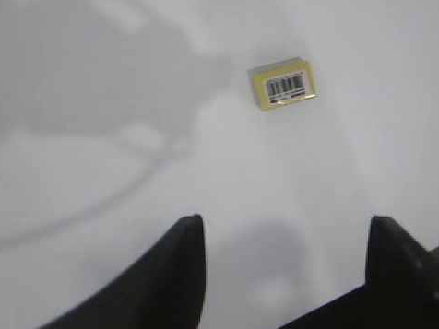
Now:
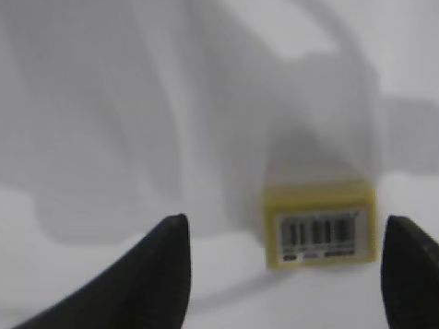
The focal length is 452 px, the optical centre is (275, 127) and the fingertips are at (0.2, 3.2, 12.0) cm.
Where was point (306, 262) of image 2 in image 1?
[282, 102]
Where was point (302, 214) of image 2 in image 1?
[275, 77]
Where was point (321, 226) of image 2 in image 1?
[286, 82]
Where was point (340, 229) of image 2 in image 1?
[295, 81]
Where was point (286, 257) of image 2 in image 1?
[272, 101]
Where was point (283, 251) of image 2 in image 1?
[269, 98]
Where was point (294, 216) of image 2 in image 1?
[272, 79]
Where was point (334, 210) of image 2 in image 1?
[290, 73]
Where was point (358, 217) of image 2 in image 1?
[303, 74]
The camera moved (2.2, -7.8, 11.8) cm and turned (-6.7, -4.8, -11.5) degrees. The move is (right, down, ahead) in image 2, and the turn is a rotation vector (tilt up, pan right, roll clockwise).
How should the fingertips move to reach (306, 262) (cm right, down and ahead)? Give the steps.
Same point in image 1: (282, 102)
Lens distortion: small
With the camera's turn undone = (282, 102) rotated by (6.7, 4.8, 11.5) degrees = (330, 54)
Parallax in y = 54 − 262 = -208 px
Pixels from centre = 54 − 127 = -73 px
Depth = (focal length × move down − pixels from centre × move ahead) / parallax = (452 × (-7.8) − (-73) × 11.8) / (-208) = (-3525.6 − (-861.4)) / (-208) = -2664.2 / (-208) = 12.8 cm
Right of the camera = (x − centre x) × depth / focal length = (306 − 275) × 12.8 / 452 = 0.9 cm
Down from the camera = (y − centre y) × depth / focal length = (262 − 127) × 12.8 / 452 = 3.8 cm
From the fingertips = (right, down, depth) − fingertips = (0.9, 3.8, 12.8) − (0.2, 3.2, 12.0) = (0.7, 0.6, 0.8) cm
Between the fingers? yes
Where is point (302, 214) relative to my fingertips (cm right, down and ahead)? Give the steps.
Same point in image 1: (275, 77)
Lens distortion: small
With the camera's turn undone = (275, 77) rotated by (6.7, 4.8, 11.5) degrees = (329, 27)
Parallax in y = 27 − 214 = -187 px
Pixels from centre = 27 − 127 = -100 px
Depth = (focal length × move down − pixels from centre × move ahead) / parallax = (452 × (-7.8) − (-100) × 11.8) / (-187) = (-3525.6 − (-1180)) / (-187) = -2345.6 / (-187) = 12.5 cm
Right of the camera = (x − centre x) × depth / focal length = (302 − 275) × 12.5 / 452 = 0.7 cm
Down from the camera = (y − centre y) × depth / focal length = (214 − 127) × 12.5 / 452 = 2.4 cm
From the fingertips = (right, down, depth) − fingertips = (0.7, 2.4, 12.5) − (0.2, 3.2, 12.0) = (0.5, -0.8, 0.5) cm
Between the fingers? maybe
